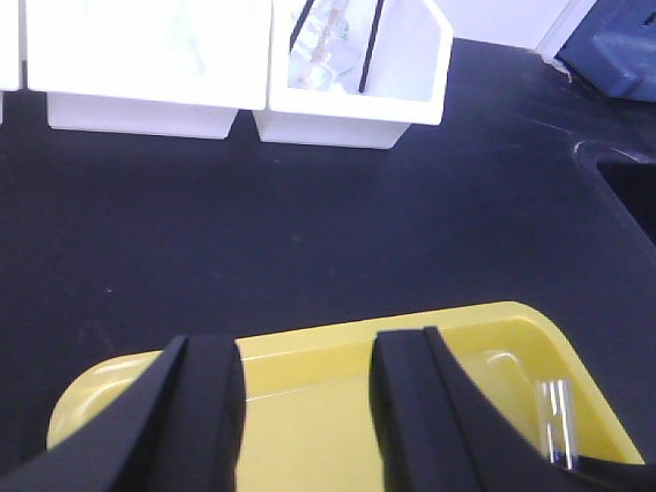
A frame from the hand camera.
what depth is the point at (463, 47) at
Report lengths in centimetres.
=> 71.6 centimetres.
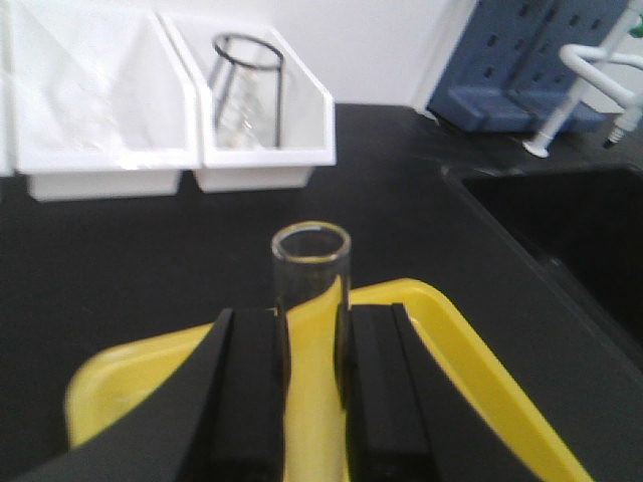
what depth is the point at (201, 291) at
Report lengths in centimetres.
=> 44.5 centimetres.
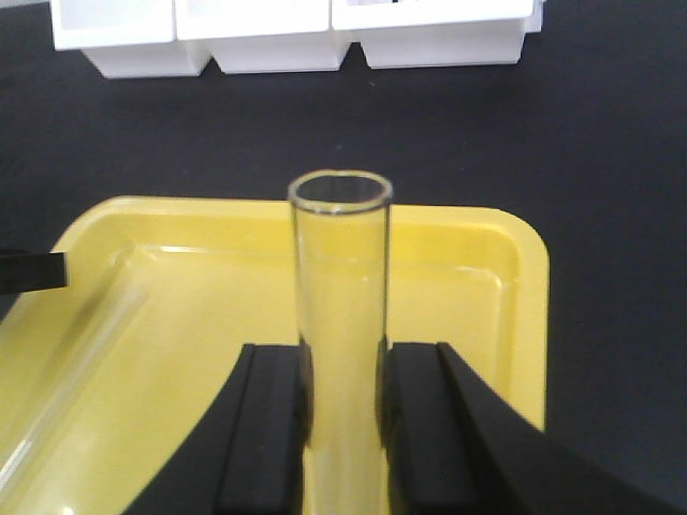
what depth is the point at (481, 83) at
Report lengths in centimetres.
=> 42.5 centimetres.
